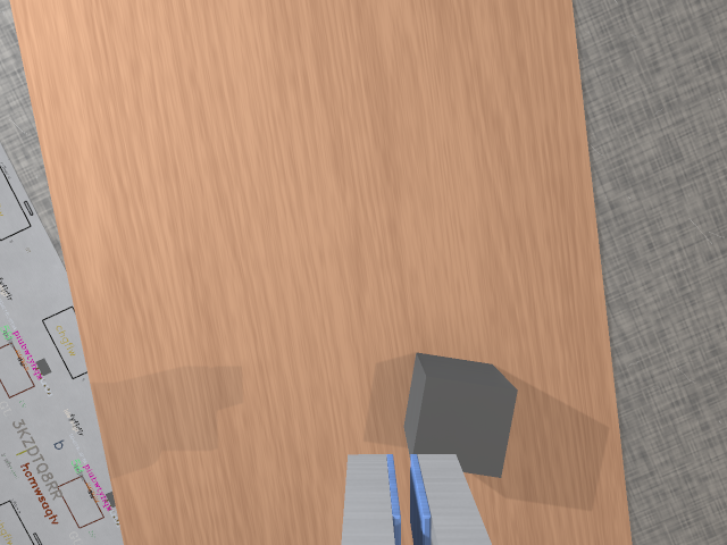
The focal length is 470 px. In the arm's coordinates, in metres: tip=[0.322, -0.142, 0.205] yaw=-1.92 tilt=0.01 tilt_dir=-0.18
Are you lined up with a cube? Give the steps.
Cube: at (460, 412)
Spot straight below the gripper: (381, 343)
Offset right in the image ≈ 0.040 m
Offset up in the image ≈ -0.026 m
Image right, in the arm's axes = (cos(yaw), sin(yaw)) = (cos(-1.92), sin(-1.92)) = (-0.342, -0.940)
Image up, in the arm's axes = (-sin(yaw), cos(yaw)) = (0.940, -0.342)
Move = offset right × image right + offset up × image up = 0.040 × (-0.342, -0.940) + (-0.026) × (0.940, -0.342) = (-0.038, -0.029) m
New position = tip + move = (0.322, -0.142) + (-0.038, -0.029) = (0.284, -0.171) m
Distance to move = √((-0.038)² + (-0.029)²) = 0.048 m
Lined up (within 0.02 m)? 0.048 ≥ 0.02, so no
